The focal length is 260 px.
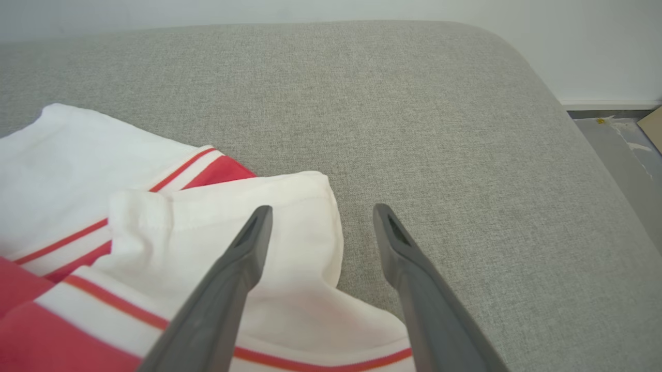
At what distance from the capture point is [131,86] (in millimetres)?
178

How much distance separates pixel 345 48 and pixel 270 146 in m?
0.126

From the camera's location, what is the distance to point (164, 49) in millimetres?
202

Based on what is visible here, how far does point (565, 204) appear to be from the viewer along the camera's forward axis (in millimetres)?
163

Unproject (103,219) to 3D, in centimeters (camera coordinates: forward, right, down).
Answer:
(12.8, -11.7, 0.7)

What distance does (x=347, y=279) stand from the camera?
0.130 m

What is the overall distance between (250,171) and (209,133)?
44mm

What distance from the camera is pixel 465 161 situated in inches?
6.67

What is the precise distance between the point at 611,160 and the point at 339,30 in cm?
78.1

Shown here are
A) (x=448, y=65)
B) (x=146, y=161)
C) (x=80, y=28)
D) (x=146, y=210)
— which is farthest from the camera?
(x=80, y=28)

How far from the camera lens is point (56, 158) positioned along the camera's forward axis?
140 mm

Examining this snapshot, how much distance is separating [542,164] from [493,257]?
0.089 meters

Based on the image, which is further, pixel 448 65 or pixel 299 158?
pixel 448 65

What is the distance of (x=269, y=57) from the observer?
20.4 centimetres

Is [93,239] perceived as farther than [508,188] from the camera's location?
No

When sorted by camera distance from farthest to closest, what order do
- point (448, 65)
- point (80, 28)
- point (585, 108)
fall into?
1. point (585, 108)
2. point (80, 28)
3. point (448, 65)

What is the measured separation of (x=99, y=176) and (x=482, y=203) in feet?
0.733

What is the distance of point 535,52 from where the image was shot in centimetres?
47.1

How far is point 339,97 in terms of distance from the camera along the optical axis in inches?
7.34

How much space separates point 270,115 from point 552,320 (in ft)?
0.677

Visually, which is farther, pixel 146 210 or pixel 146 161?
pixel 146 161

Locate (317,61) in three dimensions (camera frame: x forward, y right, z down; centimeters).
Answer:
(20.6, -1.1, -11.8)

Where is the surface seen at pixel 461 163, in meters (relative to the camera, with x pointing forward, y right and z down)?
(0.169, 0.087, -0.028)
